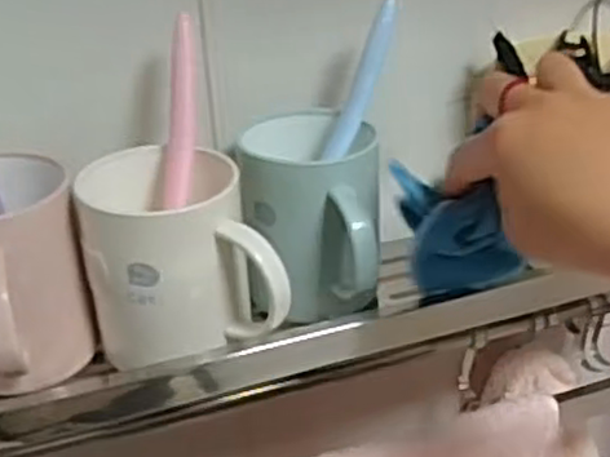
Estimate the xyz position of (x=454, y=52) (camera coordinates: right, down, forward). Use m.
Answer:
(0.099, -0.112, 0.569)

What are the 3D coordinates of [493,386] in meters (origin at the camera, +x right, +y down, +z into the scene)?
(0.143, 0.119, 0.646)

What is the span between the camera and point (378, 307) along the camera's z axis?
535 mm

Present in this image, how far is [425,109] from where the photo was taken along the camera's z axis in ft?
1.88

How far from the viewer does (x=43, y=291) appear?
453mm

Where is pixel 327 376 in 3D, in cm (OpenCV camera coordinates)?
(1.7, 9.7, 56.8)

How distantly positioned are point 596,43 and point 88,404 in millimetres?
382

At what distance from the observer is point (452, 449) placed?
50.0 cm

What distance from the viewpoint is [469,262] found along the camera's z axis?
448 mm

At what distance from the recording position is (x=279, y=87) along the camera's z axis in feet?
1.76

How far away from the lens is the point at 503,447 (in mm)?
514

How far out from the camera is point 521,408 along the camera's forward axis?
0.51 meters

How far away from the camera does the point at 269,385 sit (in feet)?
1.81
